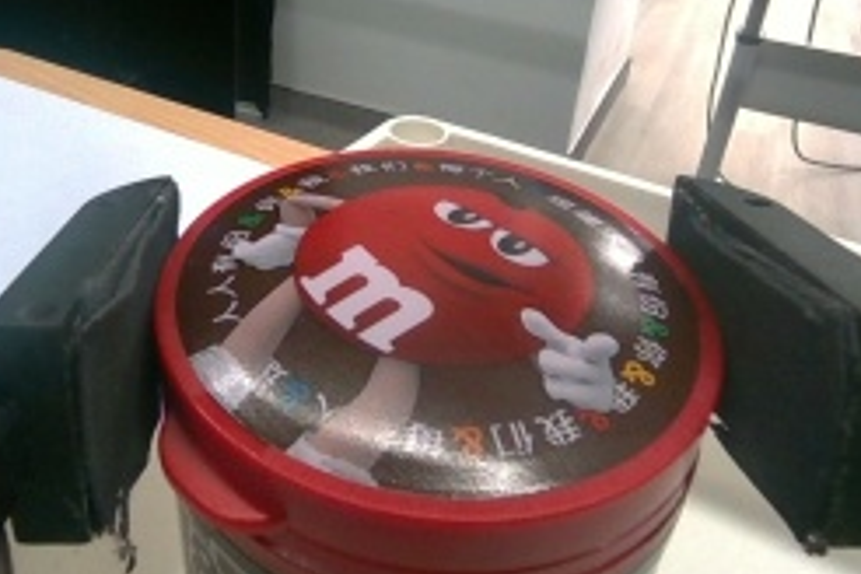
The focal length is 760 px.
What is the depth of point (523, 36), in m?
1.601
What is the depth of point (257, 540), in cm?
6.4
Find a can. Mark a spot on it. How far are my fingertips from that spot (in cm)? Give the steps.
Where the fingertips would meet: pixel (415, 243), depth ~ 11.2 cm
Can: pixel (435, 330), depth ~ 7.0 cm
Ahead = object depth - fingertip depth = 7.0 - 11.2 = -4.2 cm
Right of the fingertips ~ -0.1 cm
Down from the fingertips ~ 0.5 cm
Straight-line distance = sqrt(ahead**2 + right**2 + down**2) = sqrt((-4.2)**2 + (-0.1)**2 + 0.5**2) = 4.2 cm
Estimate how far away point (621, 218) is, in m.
0.091
